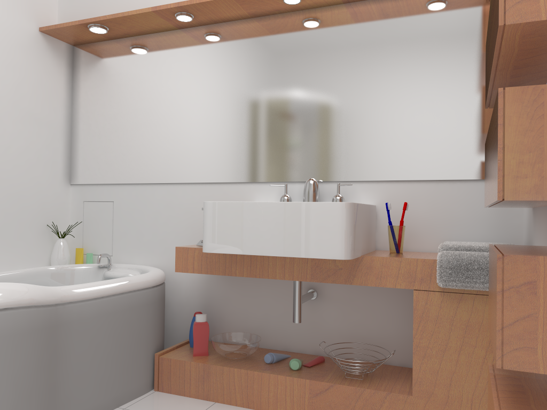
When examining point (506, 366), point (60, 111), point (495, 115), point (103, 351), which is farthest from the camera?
point (60, 111)

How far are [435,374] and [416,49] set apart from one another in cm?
144

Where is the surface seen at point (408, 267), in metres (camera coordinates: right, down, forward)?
(0.53, 0.25, 1.87)

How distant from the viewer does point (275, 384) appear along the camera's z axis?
2.08 m

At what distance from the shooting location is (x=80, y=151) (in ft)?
9.78

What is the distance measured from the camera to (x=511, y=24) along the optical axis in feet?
3.36

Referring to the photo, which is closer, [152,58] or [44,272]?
[44,272]

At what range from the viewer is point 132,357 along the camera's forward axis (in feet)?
7.17

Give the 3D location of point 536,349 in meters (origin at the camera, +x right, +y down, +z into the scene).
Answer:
(0.55, 0.30, 0.99)

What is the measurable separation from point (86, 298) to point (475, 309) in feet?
5.03

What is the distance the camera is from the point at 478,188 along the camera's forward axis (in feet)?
6.93

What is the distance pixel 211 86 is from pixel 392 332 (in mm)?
1603

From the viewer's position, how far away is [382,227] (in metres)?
2.27

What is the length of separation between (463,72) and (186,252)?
1525 mm

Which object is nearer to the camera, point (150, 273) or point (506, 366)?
point (506, 366)

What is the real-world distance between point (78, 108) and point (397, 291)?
2217 mm

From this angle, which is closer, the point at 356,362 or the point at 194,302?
the point at 356,362

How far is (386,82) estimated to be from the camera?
227 centimetres

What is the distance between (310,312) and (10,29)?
2234mm

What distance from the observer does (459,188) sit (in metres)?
2.14

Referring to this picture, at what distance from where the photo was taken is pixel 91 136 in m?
2.95

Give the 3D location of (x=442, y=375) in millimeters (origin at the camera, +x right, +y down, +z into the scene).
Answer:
(649, 653, 1817)

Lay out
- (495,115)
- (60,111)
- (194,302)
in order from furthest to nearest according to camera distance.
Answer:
(60,111) → (194,302) → (495,115)
